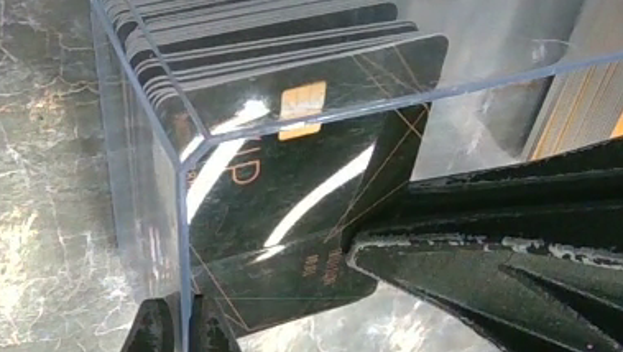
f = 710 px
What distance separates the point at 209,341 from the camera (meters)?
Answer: Approximately 0.113 meters.
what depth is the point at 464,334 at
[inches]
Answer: Approximately 13.0 inches.
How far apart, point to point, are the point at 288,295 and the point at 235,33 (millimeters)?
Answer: Approximately 68 millimeters.
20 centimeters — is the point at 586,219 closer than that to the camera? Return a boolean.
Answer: True
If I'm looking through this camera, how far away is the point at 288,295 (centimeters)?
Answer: Approximately 17.2 centimeters.
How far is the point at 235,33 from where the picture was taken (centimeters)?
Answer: Approximately 13.2 centimeters.
